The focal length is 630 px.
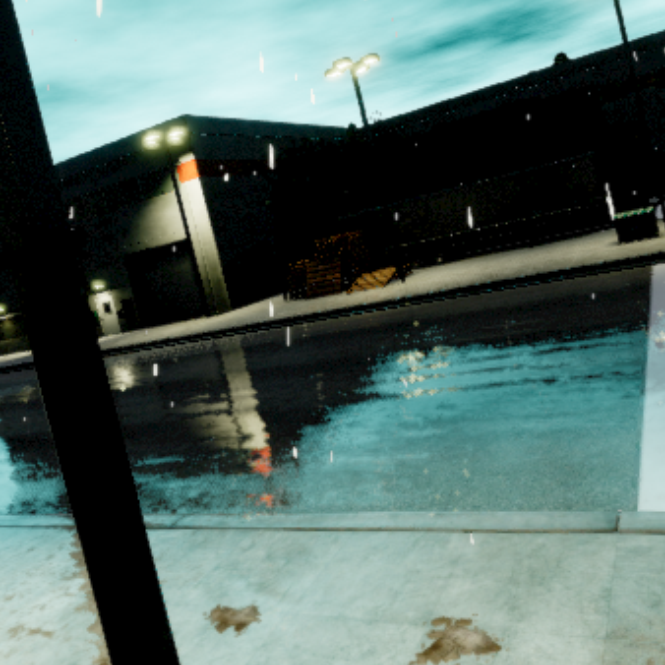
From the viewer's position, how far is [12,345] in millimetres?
44289

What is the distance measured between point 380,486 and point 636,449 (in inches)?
120

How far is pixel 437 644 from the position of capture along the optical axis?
15.6 ft

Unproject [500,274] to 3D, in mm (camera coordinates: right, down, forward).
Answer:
(6124, -2190, 22599)

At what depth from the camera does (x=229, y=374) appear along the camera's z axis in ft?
59.4

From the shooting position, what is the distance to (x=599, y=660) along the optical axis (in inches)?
166

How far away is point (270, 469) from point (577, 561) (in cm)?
544

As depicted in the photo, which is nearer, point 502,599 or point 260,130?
point 502,599

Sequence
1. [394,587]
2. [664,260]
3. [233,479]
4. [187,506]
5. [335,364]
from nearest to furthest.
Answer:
1. [394,587]
2. [187,506]
3. [233,479]
4. [335,364]
5. [664,260]

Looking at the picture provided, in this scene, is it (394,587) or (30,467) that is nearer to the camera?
(394,587)

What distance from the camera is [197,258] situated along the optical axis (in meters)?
35.0

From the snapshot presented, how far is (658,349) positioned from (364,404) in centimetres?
517

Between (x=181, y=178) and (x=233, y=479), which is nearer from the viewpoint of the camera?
(x=233, y=479)

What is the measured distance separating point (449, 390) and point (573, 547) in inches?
238

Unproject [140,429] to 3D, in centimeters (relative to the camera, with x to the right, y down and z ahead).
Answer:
(-417, 202, 1435)

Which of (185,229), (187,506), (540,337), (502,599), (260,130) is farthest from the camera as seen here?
(260,130)

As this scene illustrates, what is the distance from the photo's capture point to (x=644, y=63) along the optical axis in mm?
40719

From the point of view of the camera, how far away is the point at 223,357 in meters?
21.5

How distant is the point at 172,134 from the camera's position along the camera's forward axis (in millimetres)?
31458

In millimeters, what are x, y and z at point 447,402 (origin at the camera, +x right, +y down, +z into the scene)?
(1943, 1107, 10779)

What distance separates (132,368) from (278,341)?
6.03m

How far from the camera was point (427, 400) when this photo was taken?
11.2 m

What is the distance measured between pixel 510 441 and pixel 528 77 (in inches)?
1689
